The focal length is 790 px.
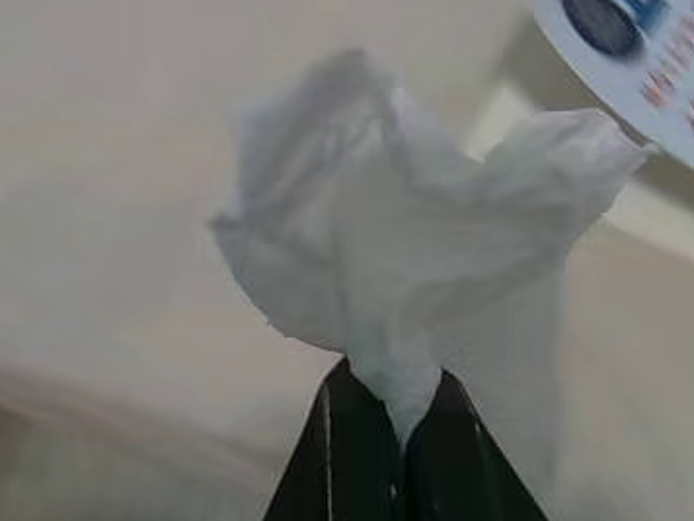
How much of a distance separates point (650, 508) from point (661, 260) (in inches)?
2.76

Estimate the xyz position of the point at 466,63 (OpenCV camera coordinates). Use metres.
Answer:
(0.039, -0.064, 0.260)

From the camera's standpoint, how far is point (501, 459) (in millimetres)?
79

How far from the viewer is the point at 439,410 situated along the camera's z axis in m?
0.082

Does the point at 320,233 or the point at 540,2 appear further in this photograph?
the point at 540,2

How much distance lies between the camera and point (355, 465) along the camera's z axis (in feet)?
0.253

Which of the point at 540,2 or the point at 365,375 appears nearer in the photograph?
the point at 365,375

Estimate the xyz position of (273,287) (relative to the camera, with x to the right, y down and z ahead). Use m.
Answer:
(-0.009, 0.003, 0.098)

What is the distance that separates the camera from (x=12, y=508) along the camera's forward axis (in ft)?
2.532

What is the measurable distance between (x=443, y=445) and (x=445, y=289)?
2.2 centimetres

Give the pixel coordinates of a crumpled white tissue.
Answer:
[385,248]

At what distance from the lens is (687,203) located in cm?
23.6

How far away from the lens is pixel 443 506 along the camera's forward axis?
2.84 inches

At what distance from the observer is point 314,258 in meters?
0.096

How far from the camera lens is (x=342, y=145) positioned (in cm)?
9.7

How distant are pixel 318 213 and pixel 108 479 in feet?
2.456
